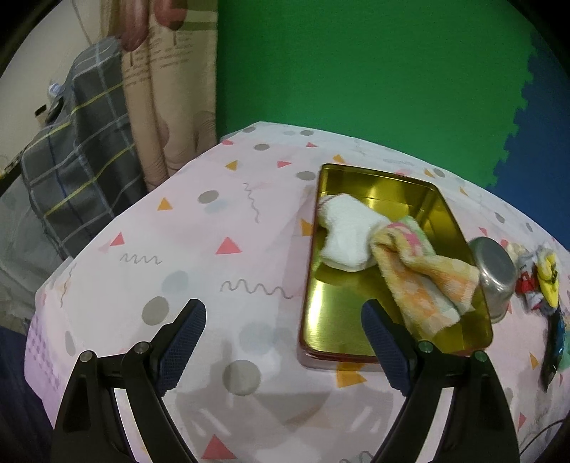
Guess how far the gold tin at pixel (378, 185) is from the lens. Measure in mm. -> About 283 mm.
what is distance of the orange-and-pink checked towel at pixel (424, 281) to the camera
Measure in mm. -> 168 mm, roughly.
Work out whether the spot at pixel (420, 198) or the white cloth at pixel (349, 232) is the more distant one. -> The farther one is the spot at pixel (420, 198).
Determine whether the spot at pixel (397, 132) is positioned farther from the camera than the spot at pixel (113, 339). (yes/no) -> yes
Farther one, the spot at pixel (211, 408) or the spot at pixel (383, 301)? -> The spot at pixel (383, 301).
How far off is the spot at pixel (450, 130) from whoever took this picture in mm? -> About 330 mm from the camera.
